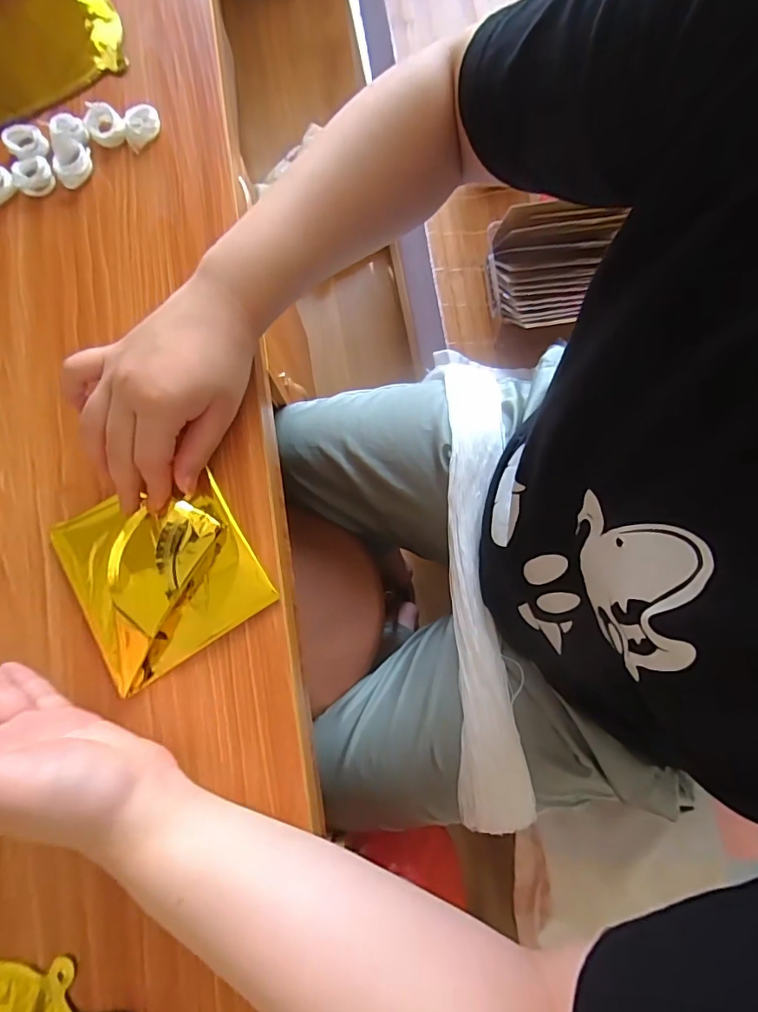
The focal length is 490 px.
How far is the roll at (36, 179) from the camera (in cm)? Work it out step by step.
Endpoints: (28, 157), (39, 197)
Real size ≈ 3.3 cm
Size in pixels = √((39 − 28)² + (197 − 157)²) = 41 px
Distance from the camera = focal length × real size ÷ size in pixels = 490 × 3.3 ÷ 41 = 39.4 cm
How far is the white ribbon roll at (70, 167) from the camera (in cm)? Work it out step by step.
Endpoints: (72, 139), (72, 190)
Real size ≈ 4.1 cm
Size in pixels = 190 − 139 = 51 px
Distance from the camera = focal length × real size ÷ size in pixels = 490 × 4.1 ÷ 51 = 39.4 cm
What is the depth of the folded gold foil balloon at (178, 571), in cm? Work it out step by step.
Endpoints: (85, 623), (246, 537)
Real size ≈ 12.0 cm
Size in pixels = √((246 − 85)² + (623 − 537)²) = 183 px
Distance from the camera = focal length × real size ÷ size in pixels = 490 × 12.0 ÷ 183 = 32.1 cm
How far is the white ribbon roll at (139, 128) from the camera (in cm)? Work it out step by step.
Endpoints: (139, 104), (139, 152)
Real size ≈ 3.8 cm
Size in pixels = 152 − 104 = 48 px
Distance from the camera = focal length × real size ÷ size in pixels = 490 × 3.8 ÷ 48 = 38.8 cm
